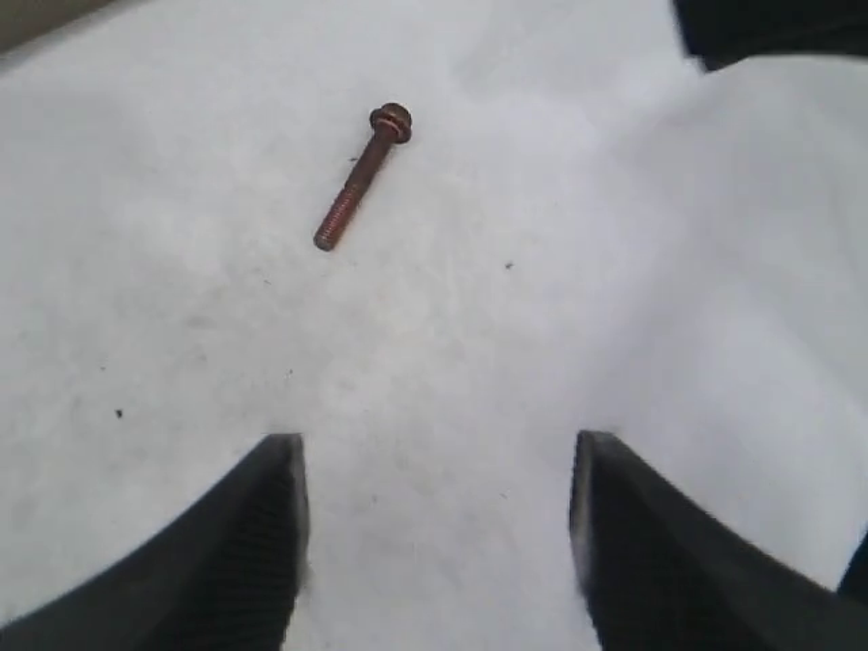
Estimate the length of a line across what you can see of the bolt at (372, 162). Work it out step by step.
True span: about 8.0 cm
Opposite edges: (334, 247), (400, 104)
Span in the image = sqrt((400 - 334)^2 + (247 - 104)^2) = 157 px
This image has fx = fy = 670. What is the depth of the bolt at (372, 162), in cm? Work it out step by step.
Distance = focal length * true span / span in the image = 670 * 8.0 / 157 = 34.1 cm
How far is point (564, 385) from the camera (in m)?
0.339
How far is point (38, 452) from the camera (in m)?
0.240
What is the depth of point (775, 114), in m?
0.498
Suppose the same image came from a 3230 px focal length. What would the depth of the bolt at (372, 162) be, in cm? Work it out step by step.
Distance = focal length * true span / span in the image = 3230 * 8.0 / 157 = 164.6 cm
